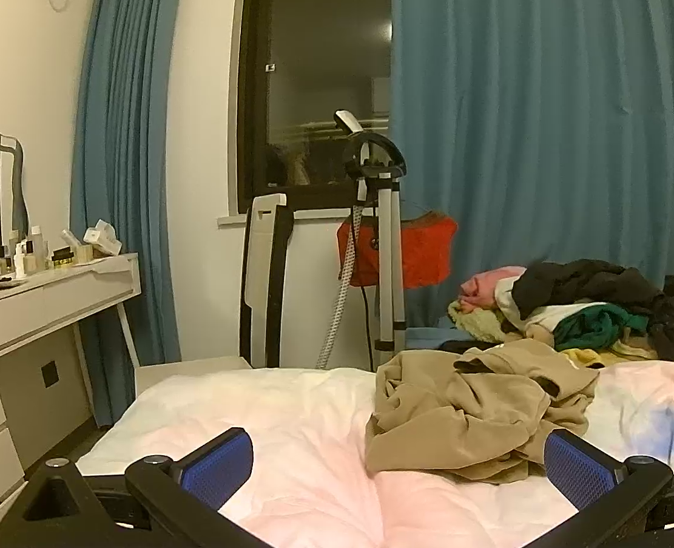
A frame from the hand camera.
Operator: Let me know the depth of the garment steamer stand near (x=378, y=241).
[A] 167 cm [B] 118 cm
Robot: [B]
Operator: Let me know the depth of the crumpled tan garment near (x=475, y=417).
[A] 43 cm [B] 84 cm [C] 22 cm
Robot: [A]
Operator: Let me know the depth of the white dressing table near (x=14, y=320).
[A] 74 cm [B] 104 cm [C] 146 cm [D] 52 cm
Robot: [B]
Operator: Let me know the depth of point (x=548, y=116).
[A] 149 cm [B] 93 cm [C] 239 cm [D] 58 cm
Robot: [A]
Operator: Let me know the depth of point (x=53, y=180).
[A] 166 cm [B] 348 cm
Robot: [A]
